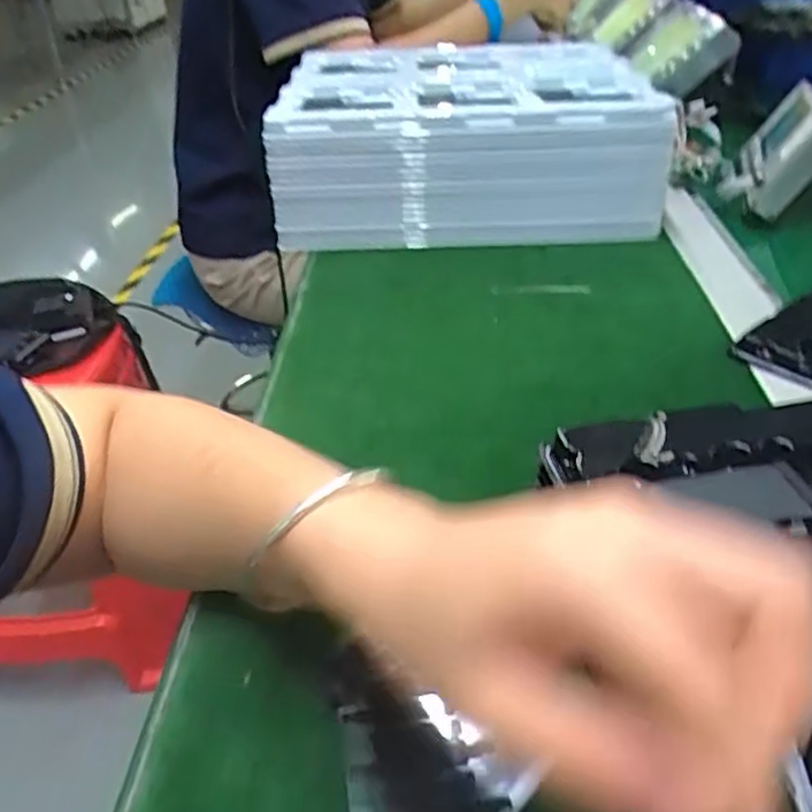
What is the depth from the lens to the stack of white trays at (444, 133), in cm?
72.4
